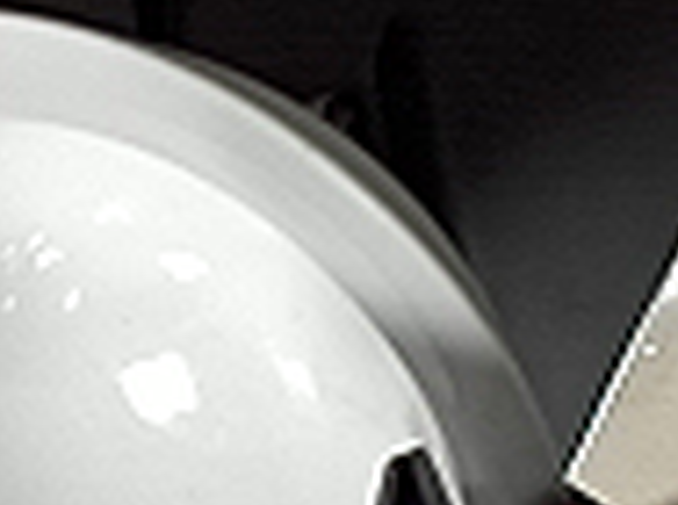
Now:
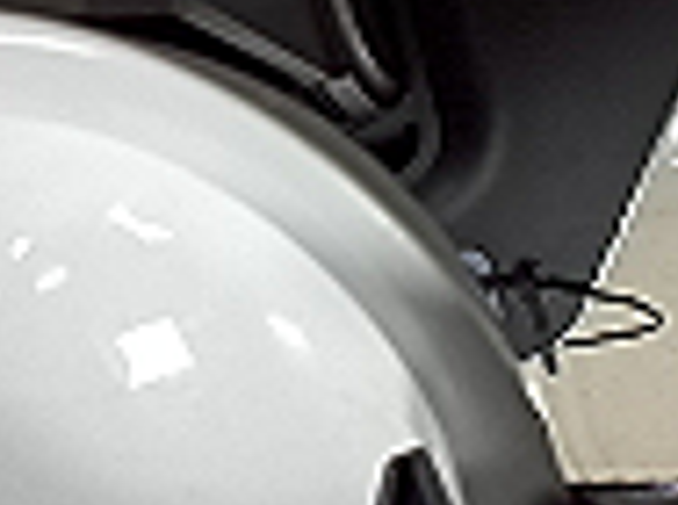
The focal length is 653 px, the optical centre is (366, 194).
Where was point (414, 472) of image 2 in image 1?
on the gripper
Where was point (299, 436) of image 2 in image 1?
out of view
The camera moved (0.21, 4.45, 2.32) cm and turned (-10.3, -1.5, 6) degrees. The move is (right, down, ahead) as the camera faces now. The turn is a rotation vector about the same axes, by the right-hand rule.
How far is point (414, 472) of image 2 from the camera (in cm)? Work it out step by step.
Match in image 1: it moves with the camera, so can't triangulate
Estimated depth ≈ 10.8 cm
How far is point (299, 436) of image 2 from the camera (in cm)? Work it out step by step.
Match in image 1: out of view, so can't triangulate
Estimated depth ≈ 14.7 cm
